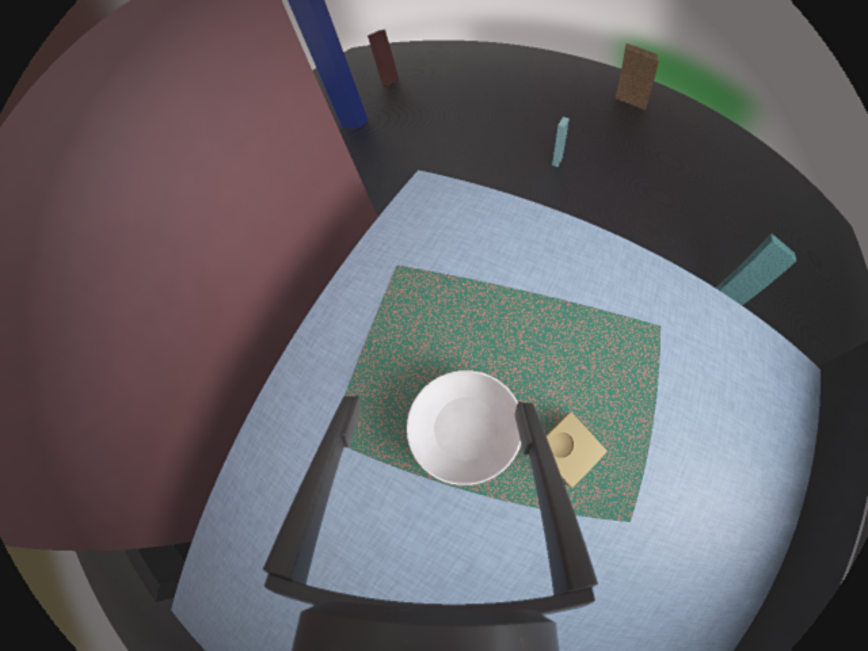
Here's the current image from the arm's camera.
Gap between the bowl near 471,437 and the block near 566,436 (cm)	2.2
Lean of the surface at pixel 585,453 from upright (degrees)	90
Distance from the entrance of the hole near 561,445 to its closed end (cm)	0.6
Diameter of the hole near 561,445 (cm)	3.1
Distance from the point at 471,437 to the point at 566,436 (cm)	11.7
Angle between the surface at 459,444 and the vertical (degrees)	90
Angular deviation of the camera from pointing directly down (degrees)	24
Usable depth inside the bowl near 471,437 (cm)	3.3
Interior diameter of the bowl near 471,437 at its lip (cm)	13.0
